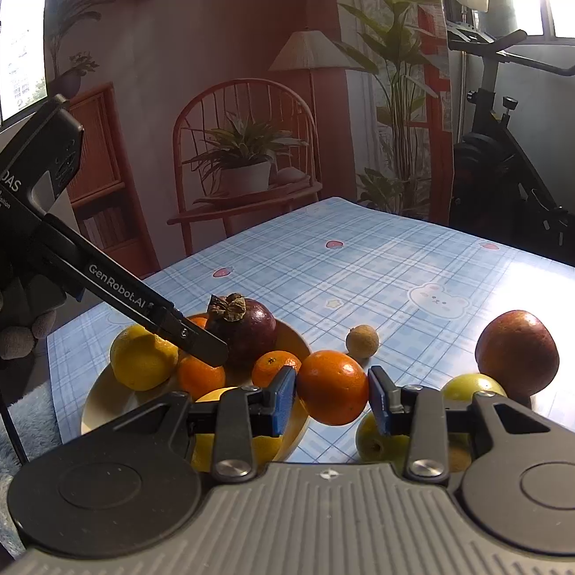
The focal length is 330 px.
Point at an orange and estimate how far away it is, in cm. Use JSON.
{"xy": [332, 387], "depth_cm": 12.6}
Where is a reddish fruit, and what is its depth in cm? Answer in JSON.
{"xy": [516, 352], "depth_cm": 18.4}
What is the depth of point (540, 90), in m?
0.89
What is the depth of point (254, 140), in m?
0.81
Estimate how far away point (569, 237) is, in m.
0.74
